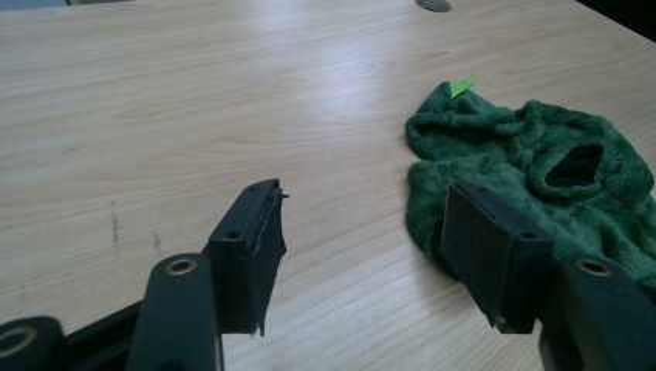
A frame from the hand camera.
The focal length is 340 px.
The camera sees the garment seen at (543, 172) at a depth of 8.9 inches.
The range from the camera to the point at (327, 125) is 10.7 inches.
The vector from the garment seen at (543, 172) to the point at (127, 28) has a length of 15.1 inches.
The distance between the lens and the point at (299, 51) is 13.1 inches.
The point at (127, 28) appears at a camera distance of 12.8 inches.
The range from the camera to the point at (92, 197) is 8.1 inches.
